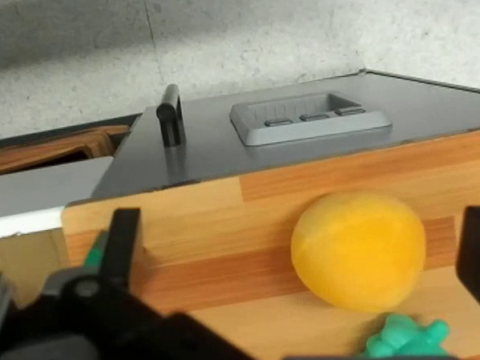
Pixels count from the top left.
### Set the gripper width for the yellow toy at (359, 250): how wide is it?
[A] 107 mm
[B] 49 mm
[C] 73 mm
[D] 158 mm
C

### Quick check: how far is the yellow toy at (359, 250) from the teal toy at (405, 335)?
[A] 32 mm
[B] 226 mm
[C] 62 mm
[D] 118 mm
C

